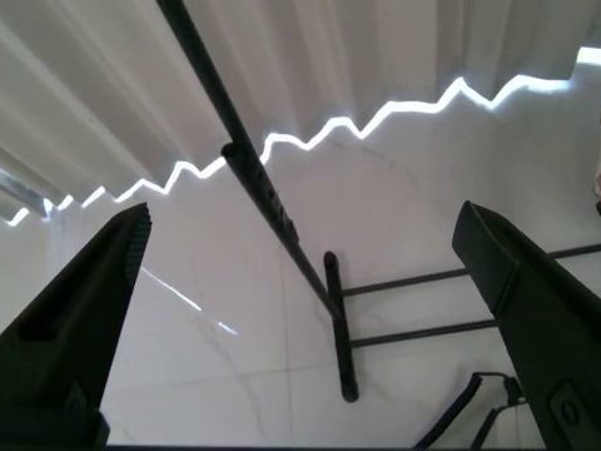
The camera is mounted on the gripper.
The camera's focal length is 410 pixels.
Prompt: Could you estimate how far the spot at pixel x=415, y=57 is from the camera?
A) 0.71 meters
B) 1.24 meters
C) 0.41 meters
D) 2.18 meters
Response: B)

Prompt: Could you estimate how far the spot at pixel x=392, y=348 is from the camera?
A) 1.05 meters
B) 0.72 meters
C) 0.49 meters
D) 0.34 meters
Response: A)

Prompt: Could you estimate how far the spot at pixel x=511, y=95 is from the camera?
A) 1.33 meters
B) 1.95 meters
Response: A)

Prompt: Could you estimate how far the spot at pixel x=591, y=234 is from the camera?
A) 0.52 meters
B) 1.08 meters
C) 2.23 meters
D) 4.60 meters
Response: B)

Prompt: Could you estimate how far the spot at pixel x=155, y=164 is from the camera?
A) 0.96 meters
B) 0.63 meters
C) 1.46 meters
D) 0.41 meters
Response: C)

Prompt: Could you estimate how far the spot at pixel x=231, y=410 is from the camera?
A) 0.76 meters
B) 1.06 meters
C) 1.49 meters
Response: B)

Prompt: Please report the distance between the lens and the spot at pixel x=164, y=301.
A) 1.26 meters
B) 3.01 meters
C) 1.95 meters
D) 0.82 meters
Response: A)

